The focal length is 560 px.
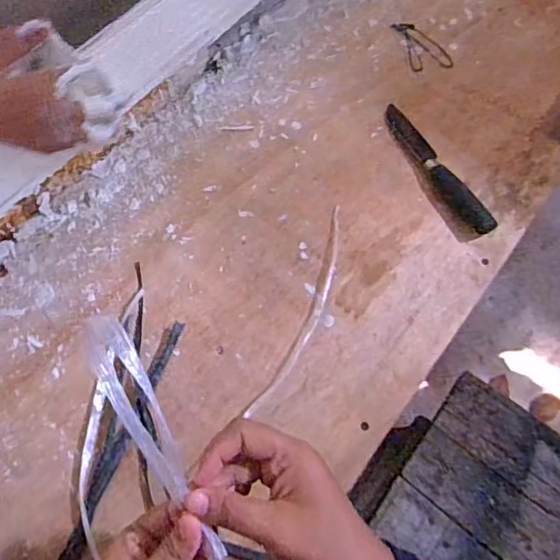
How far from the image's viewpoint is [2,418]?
55.6 centimetres

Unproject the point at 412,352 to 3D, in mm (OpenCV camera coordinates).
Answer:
(127, 64, 619)

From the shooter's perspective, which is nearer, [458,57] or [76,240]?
[76,240]

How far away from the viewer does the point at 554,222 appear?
1.58 meters

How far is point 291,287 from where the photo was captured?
2.094ft

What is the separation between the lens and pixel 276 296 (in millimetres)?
632

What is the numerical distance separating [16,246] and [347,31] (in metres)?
0.55

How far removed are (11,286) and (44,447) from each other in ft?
0.58

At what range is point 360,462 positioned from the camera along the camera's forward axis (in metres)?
0.57

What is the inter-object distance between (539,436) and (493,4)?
2.034ft

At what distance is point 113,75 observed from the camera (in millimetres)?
651

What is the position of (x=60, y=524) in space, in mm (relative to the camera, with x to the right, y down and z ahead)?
(-202, 211, 528)

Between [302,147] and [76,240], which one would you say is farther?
[302,147]

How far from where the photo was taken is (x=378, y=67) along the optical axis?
0.77 metres

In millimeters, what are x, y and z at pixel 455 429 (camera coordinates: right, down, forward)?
(226, 187, 858)

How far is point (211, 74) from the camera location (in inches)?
29.39

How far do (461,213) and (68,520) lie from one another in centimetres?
52.0

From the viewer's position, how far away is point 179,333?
0.60 metres

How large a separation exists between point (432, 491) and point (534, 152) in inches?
17.80

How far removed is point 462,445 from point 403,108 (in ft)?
1.51
